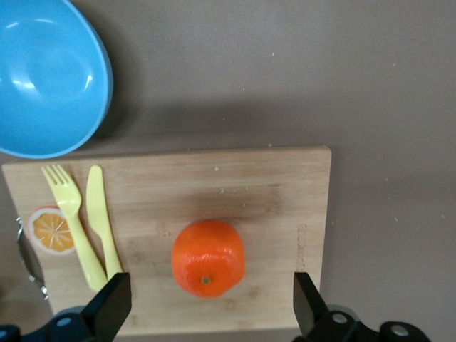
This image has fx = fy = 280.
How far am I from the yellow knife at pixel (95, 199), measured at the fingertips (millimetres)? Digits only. 178
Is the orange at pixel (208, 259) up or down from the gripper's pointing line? down
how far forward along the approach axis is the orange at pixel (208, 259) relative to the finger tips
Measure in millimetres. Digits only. 87
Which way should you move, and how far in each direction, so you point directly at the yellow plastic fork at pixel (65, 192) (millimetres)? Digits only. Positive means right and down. [-156, -34]
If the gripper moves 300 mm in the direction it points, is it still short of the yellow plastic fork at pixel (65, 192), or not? no
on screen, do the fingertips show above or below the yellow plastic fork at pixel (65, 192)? below
